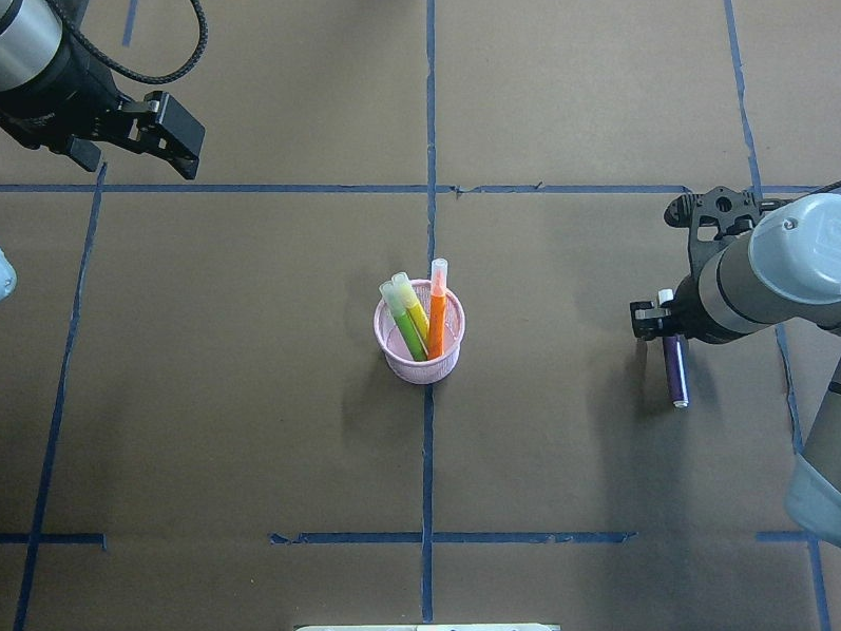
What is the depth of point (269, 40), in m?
0.977
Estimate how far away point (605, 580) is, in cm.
74.2
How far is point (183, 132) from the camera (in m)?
0.555
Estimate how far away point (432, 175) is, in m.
0.902
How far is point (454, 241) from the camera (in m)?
0.871
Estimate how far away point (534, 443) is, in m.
0.790
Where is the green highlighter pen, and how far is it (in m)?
(393, 299), 0.742 m
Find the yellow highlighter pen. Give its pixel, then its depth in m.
(409, 295), 0.750 m
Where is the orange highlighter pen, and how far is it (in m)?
(437, 289), 0.740 m
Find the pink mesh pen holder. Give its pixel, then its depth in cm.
(442, 370), 80.4 cm
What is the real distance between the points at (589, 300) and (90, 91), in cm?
56.0
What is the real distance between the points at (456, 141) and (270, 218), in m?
0.247
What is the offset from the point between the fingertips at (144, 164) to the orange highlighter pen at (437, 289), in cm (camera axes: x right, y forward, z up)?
25.3, 10.1, -11.0
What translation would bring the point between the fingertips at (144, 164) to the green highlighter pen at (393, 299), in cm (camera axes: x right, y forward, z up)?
20.8, 10.4, -12.0
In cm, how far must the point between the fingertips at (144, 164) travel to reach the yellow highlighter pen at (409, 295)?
27.7
